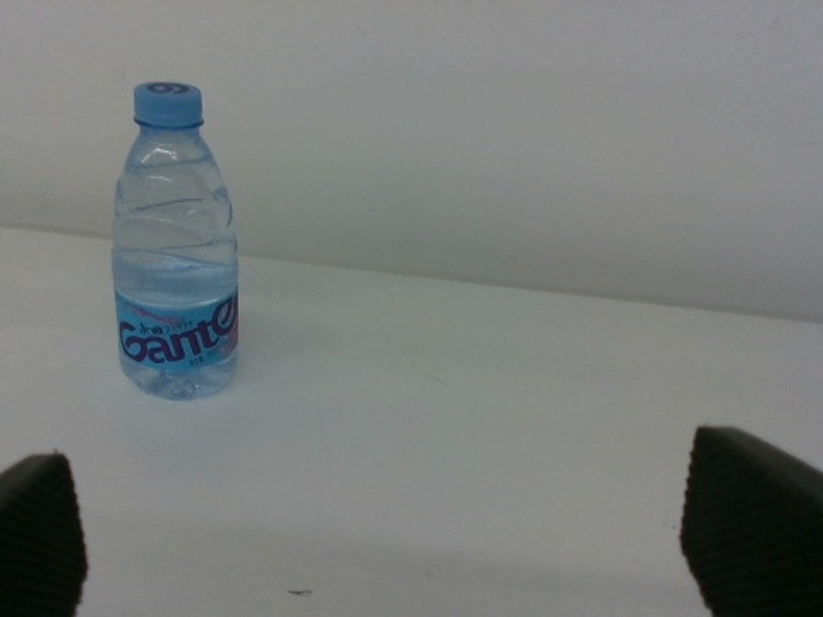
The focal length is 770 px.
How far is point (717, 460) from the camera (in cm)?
11.4
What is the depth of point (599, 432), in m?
0.450
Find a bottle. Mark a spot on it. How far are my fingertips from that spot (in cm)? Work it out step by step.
Where the fingertips would meet: at (390, 521), depth: about 11.9 cm
Bottle: at (174, 251), depth: about 38.5 cm
Ahead = object depth - fingertip depth = 38.5 - 11.9 = 26.6 cm
Right of the fingertips: about -9.1 cm
Down from the fingertips: about -6.3 cm
Total distance = sqrt(ahead^2 + right^2 + down^2) = sqrt(26.6^2 + (-9.1)^2 + (-6.3)^2) = 28.8 cm
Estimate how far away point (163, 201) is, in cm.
37.8
